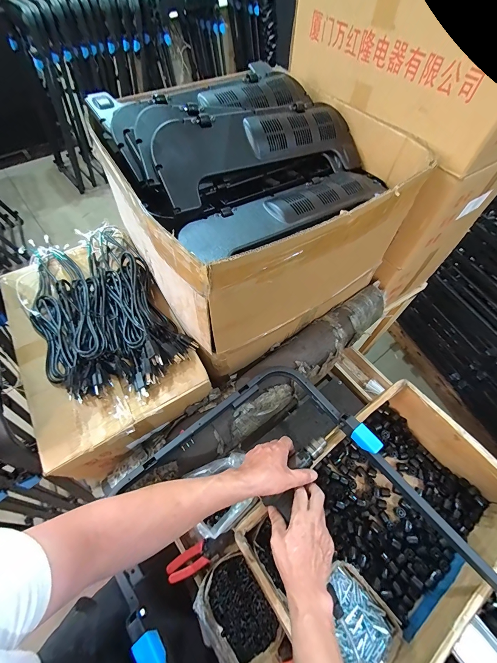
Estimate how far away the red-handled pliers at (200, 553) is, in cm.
66.3
